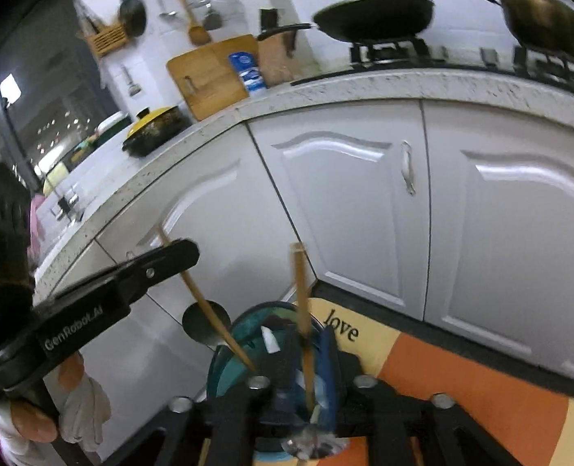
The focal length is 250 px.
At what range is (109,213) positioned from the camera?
42.8 centimetres

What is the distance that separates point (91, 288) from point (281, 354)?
3.59 inches

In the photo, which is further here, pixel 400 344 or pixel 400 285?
pixel 400 285

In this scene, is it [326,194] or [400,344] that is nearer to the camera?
[400,344]

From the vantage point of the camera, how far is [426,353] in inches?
9.42

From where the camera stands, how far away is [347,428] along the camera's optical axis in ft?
0.190

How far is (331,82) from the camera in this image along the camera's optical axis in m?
0.380

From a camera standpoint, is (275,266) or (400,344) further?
(275,266)

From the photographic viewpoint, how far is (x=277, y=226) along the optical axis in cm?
80.6

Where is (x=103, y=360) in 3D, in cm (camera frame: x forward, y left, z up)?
(44.8, 47.7, -29.5)

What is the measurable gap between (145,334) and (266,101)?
2.063 feet

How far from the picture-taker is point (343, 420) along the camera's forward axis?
0.193 feet

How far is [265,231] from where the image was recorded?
0.776m

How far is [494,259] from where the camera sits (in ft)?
1.251

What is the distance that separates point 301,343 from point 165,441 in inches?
2.84

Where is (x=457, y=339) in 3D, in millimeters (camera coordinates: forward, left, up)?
(606, -539, -320)

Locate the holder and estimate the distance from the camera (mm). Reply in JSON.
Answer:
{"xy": [229, 369], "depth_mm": 200}

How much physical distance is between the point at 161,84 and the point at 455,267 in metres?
1.228
